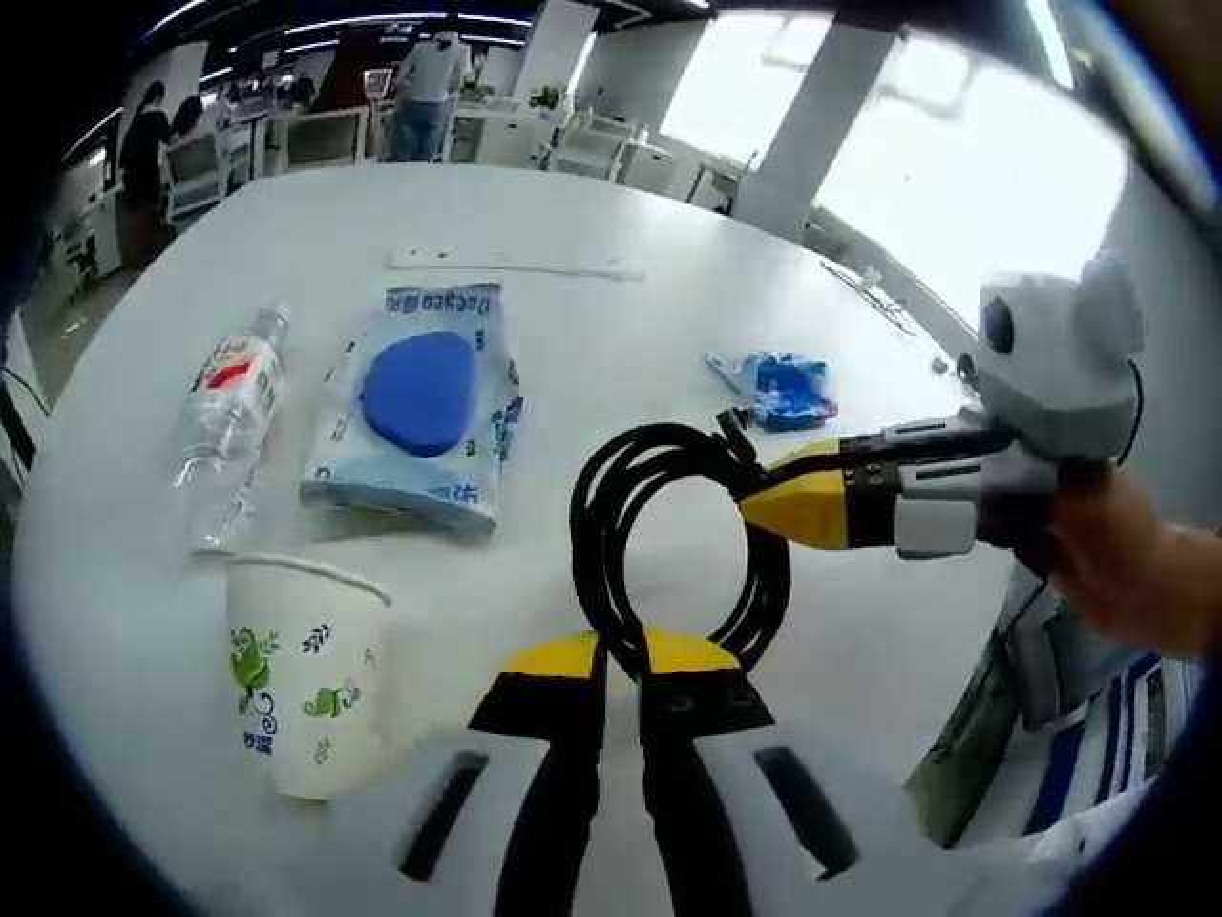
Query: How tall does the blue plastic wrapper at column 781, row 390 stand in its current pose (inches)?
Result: It stands 1.3 in high.
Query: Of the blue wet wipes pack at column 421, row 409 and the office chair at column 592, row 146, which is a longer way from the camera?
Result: The office chair is deeper.
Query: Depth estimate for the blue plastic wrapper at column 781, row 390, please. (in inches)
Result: 14.9 in.
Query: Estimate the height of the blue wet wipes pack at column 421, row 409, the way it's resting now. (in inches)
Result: It's 1.1 in tall.
